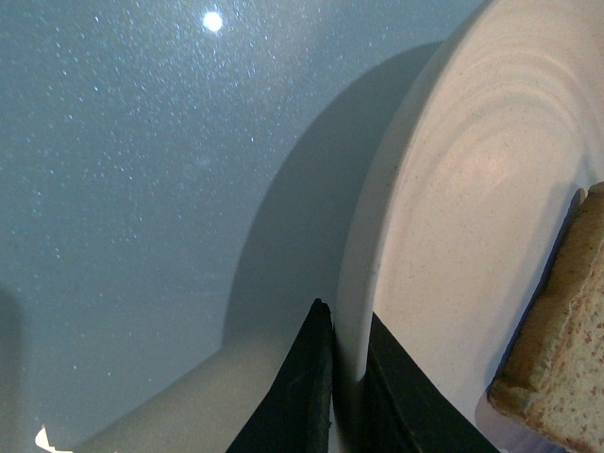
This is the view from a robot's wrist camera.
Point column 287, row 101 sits 10.5 cm from the camera.
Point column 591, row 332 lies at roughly 13.2 cm from the camera.
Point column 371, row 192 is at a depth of 7.4 cm.
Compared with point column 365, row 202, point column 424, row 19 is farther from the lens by 5.6 cm.
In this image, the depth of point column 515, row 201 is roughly 13.1 cm.
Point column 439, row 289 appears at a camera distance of 11.4 cm.
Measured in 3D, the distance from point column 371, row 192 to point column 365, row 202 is 0.2 cm.
